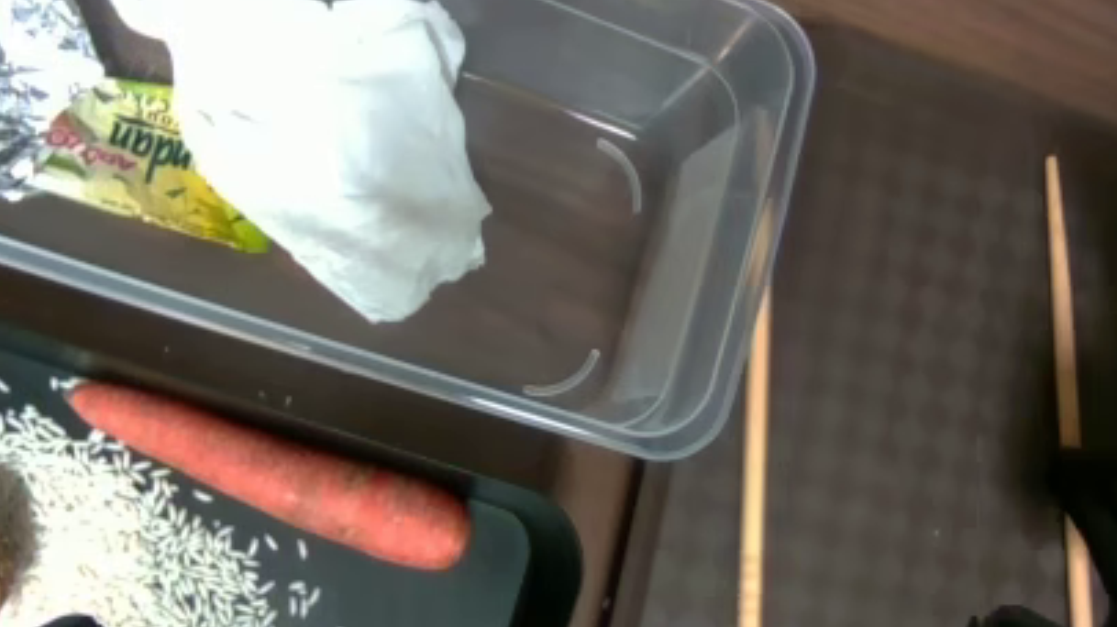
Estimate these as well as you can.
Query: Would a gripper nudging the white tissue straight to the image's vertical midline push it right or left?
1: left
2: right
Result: 2
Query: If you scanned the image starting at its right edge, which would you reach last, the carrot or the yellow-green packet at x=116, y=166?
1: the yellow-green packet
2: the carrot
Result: 1
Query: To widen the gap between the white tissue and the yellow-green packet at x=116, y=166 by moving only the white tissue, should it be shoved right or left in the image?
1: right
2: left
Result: 1
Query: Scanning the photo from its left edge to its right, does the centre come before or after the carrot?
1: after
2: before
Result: 1
